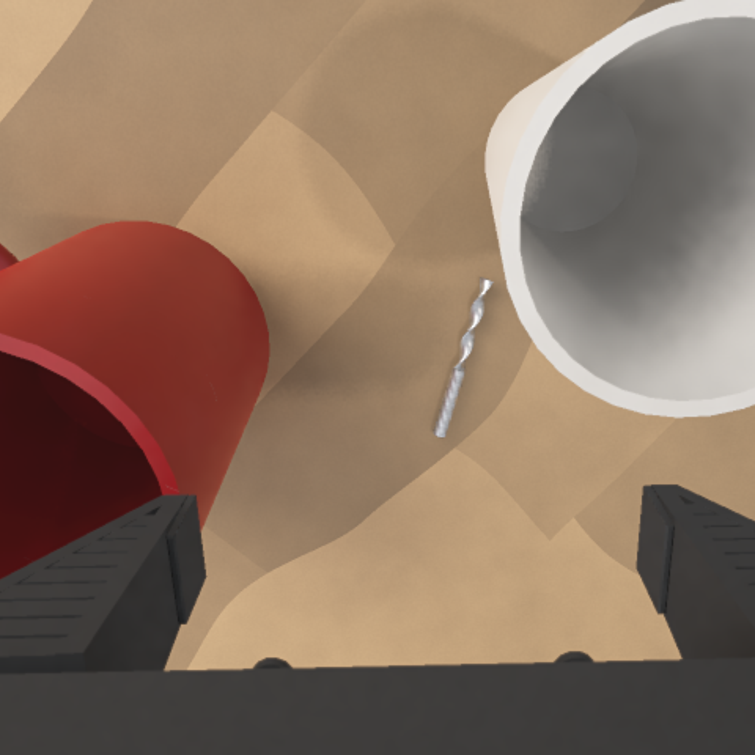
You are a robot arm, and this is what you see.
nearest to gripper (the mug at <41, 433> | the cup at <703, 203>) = cup
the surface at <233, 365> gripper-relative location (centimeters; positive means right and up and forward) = -4.5, 1.1, 6.1
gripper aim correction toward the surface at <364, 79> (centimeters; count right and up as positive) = -1.4, 7.7
